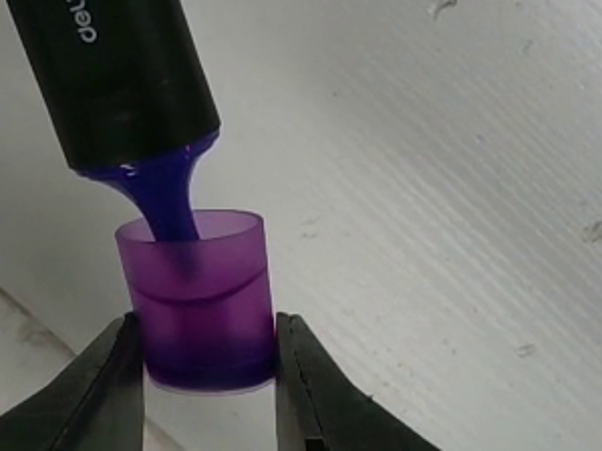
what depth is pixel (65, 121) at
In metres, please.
0.128 m
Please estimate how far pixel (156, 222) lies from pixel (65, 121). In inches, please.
0.9 in
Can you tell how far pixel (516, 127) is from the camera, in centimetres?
26.6 cm
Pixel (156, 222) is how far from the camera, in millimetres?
133 mm
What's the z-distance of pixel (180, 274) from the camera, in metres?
0.132 m
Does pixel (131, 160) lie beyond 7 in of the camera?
no
